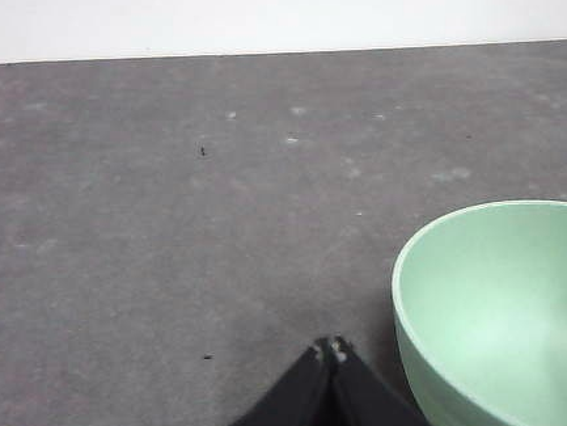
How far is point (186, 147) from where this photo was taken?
1.737 ft

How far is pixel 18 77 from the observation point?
0.70 metres

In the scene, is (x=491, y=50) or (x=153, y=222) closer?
(x=153, y=222)

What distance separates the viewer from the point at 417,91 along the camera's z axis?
64.5 centimetres

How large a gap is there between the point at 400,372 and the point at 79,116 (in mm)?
438

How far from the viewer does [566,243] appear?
28.0 cm

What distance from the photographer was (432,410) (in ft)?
0.68

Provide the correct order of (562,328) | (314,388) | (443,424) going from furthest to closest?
(562,328) → (443,424) → (314,388)

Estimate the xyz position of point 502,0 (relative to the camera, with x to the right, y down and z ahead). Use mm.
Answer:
(289, -280, 780)

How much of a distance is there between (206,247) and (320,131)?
0.687ft

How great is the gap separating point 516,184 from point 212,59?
442mm

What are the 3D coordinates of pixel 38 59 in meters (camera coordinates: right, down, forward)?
(-0.297, -0.186, 0.763)

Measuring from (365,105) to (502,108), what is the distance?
0.14 meters

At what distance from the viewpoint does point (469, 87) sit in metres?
0.65

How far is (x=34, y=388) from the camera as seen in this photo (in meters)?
0.29

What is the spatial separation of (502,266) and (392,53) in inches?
21.32

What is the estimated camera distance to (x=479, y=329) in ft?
0.93

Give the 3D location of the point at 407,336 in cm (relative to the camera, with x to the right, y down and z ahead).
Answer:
(4.4, 4.3, 20.5)

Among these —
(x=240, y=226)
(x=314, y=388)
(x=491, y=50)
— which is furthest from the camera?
(x=491, y=50)

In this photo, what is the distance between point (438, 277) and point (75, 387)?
179mm

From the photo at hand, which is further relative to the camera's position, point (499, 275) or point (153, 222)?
point (153, 222)

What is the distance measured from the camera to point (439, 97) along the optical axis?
2.056 ft

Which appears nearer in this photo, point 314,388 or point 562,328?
point 314,388
